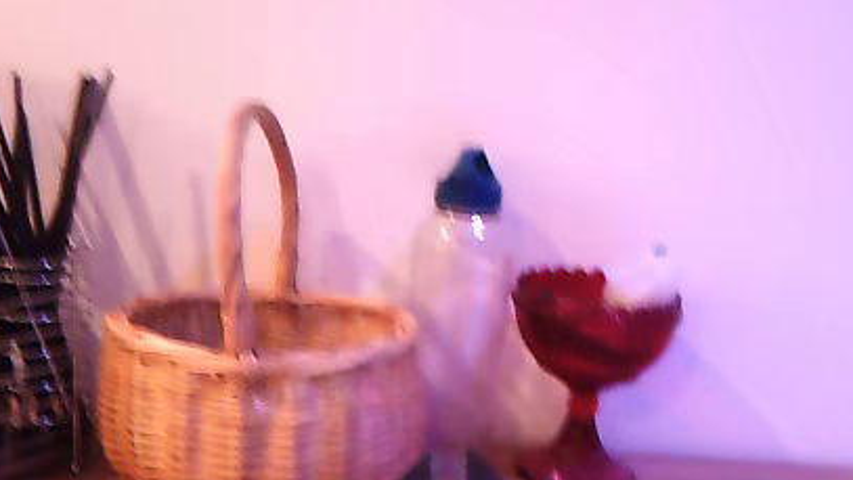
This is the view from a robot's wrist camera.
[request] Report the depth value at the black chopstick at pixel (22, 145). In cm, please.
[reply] 65.5 cm
